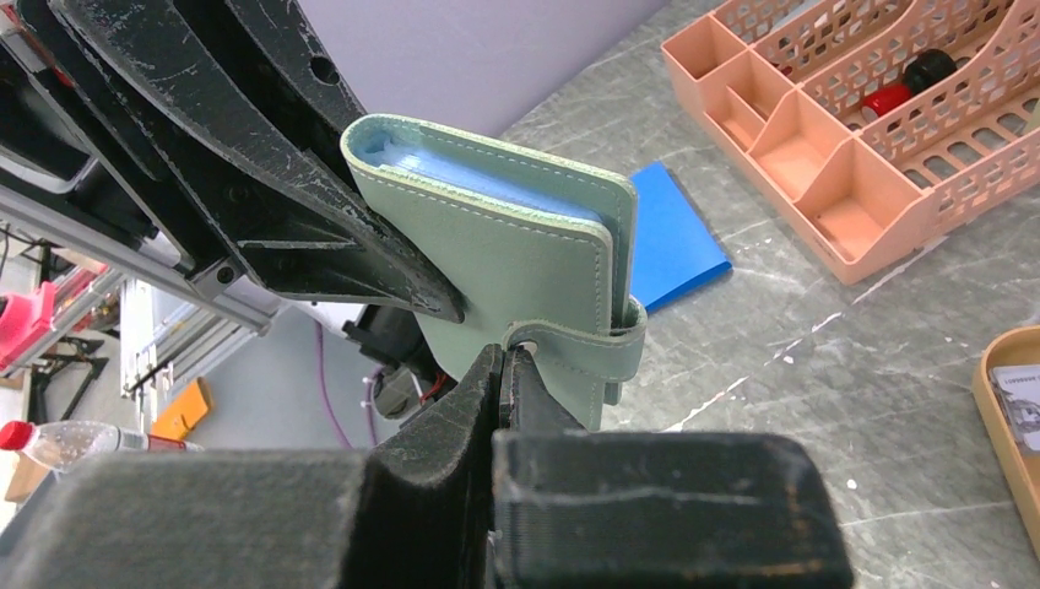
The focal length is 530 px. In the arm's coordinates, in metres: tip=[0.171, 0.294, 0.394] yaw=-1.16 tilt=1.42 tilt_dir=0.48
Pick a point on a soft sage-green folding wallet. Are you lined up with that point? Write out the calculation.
Soft sage-green folding wallet: at (536, 264)
Spot straight below the gripper: (713, 525)
Offset right in the picture ≈ 0.019 m (measured in the arm's xy plane; from this camera angle, the point appears left of the landing spot)
Offset up in the picture ≈ 0.011 m
Picture right, in the arm's axes = (cos(yaw), sin(yaw)) = (cos(-1.16), sin(-1.16)) = (0.399, -0.917)
Picture up, in the arm's axes = (-sin(yaw), cos(yaw)) = (0.917, 0.399)
Move = offset right * picture right + offset up * picture up = 0.019 * (0.399, -0.917) + 0.011 * (0.917, 0.399) = (0.018, -0.013) m
Goal = tip + move = (0.171, 0.294) + (0.018, -0.013) = (0.189, 0.281) m
Distance to move = sqrt(0.018^2 + (-0.013)^2) = 0.022 m
Lined up (within 0.02 m)? 0.022 >= 0.02, so no
